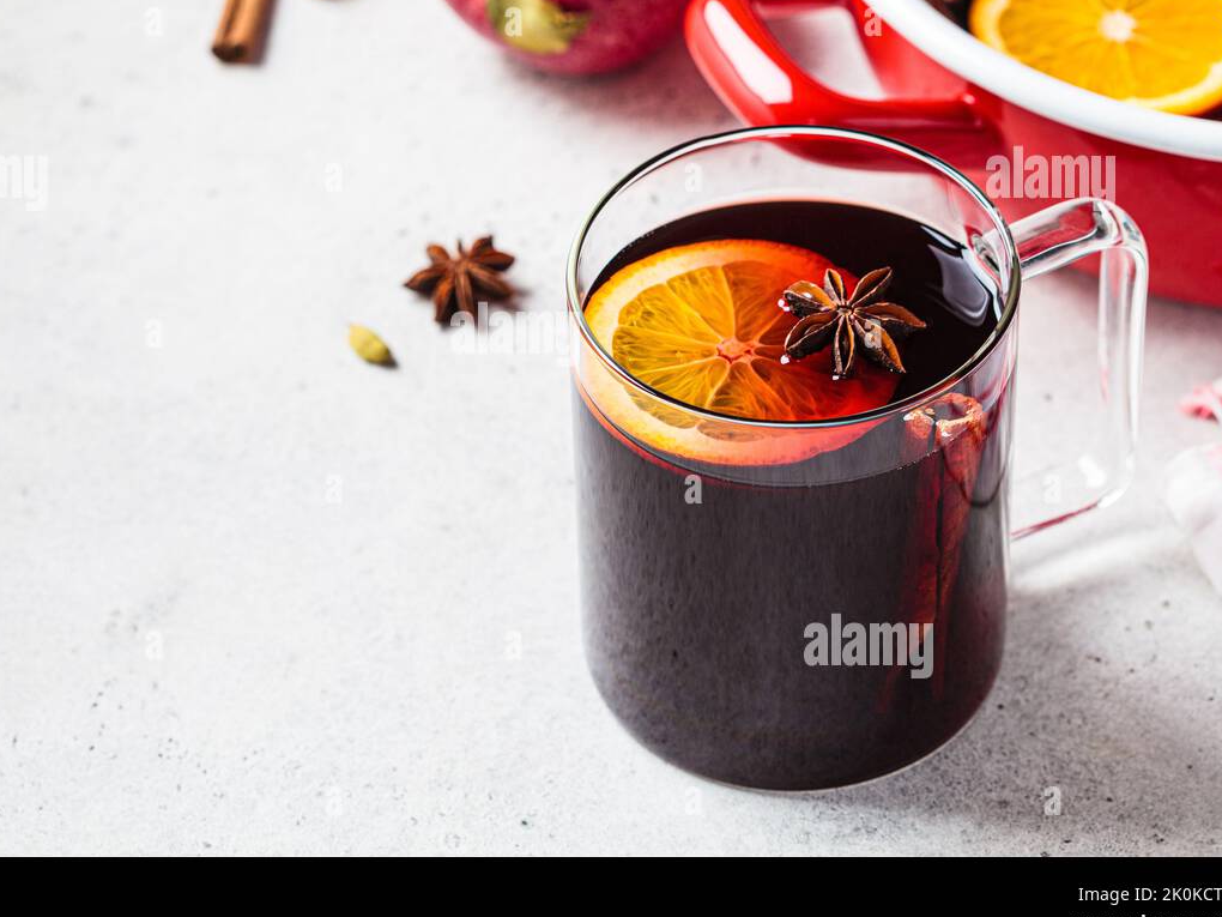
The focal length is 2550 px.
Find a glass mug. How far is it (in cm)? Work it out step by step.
Pixel: (826, 516)
Opposite edges: (708, 777), (951, 169)
Apparent span = √((951 - 708)² + (777 - 169)²) = 655 px
Actual span ≈ 11.8 cm
Depth = focal length × actual span / apparent span = 2550 × 11.8 / 655 = 45.9 cm
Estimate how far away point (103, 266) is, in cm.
61.0
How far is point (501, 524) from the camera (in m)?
0.548
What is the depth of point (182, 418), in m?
0.573
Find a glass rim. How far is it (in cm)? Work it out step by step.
Pixel: (799, 132)
Opposite edges: (566, 265), (1020, 278)
Apparent span = √((1020 - 566)² + (278 - 265)²) = 454 px
Actual span ≈ 7.8 cm
Depth = focal length × actual span / apparent span = 2550 × 7.8 / 454 = 43.8 cm
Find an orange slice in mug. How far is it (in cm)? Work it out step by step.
Pixel: (723, 353)
Opposite edges: (588, 303), (872, 409)
Apparent span = √((872 - 588)² + (409 - 303)²) = 303 px
Actual span ≈ 5.2 cm
Depth = focal length × actual span / apparent span = 2550 × 5.2 / 303 = 43.8 cm
